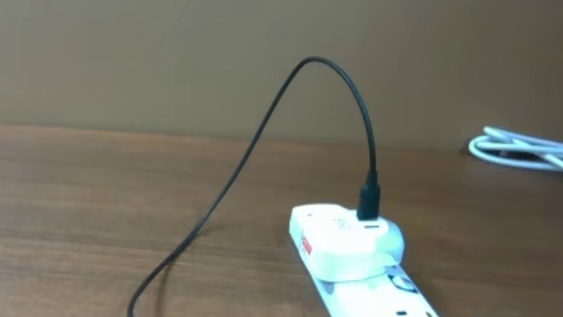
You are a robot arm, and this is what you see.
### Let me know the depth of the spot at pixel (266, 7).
57.4 cm

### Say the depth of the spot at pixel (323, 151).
62.8 cm

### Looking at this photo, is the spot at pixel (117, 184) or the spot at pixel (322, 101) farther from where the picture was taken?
the spot at pixel (322, 101)

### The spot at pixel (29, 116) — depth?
60.2 cm

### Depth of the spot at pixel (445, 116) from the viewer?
65.3 cm

